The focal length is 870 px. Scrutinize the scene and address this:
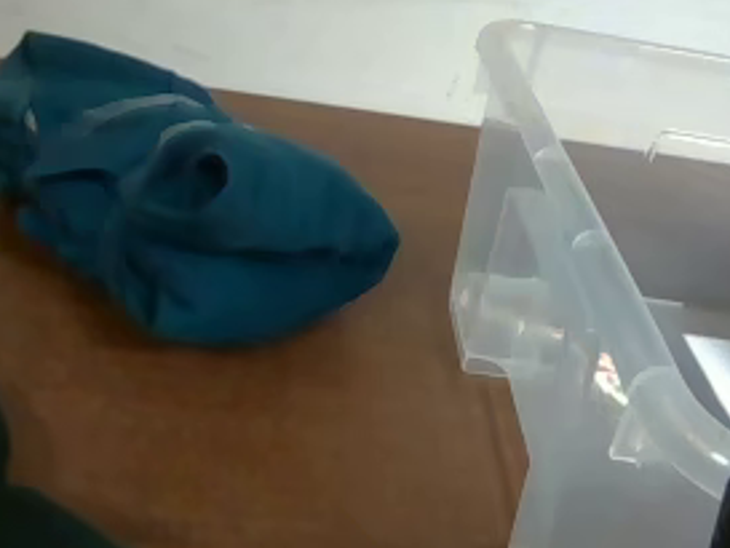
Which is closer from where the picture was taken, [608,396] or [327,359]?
[608,396]

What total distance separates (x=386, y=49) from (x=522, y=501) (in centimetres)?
38.2

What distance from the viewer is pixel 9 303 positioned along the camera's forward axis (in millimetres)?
380

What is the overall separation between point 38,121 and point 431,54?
298 millimetres

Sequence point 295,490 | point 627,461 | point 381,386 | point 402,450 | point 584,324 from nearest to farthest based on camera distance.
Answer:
point 627,461 < point 584,324 < point 295,490 < point 402,450 < point 381,386

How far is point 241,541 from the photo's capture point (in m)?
0.302

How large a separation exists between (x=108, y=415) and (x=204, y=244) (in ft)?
0.257

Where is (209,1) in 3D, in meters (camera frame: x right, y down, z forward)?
(-0.107, -0.188, 0.583)

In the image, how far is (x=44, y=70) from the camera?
45.0 cm

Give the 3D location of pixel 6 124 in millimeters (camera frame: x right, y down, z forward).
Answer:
(-182, -76, 424)

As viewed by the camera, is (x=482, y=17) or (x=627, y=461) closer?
(x=627, y=461)

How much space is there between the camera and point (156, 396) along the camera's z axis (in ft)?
1.152

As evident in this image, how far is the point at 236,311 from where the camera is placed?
368 millimetres

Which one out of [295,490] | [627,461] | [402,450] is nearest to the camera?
[627,461]

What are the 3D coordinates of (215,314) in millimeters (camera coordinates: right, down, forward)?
(-63, 17, 363)

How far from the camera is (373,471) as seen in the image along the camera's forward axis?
342 mm

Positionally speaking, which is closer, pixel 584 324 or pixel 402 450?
pixel 584 324

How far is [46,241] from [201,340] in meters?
0.098

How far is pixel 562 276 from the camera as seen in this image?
245 mm

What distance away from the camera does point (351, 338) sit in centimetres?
40.8

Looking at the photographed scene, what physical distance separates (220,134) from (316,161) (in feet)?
0.149

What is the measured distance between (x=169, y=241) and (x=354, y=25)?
0.972ft

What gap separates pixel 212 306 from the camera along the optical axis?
36.2cm
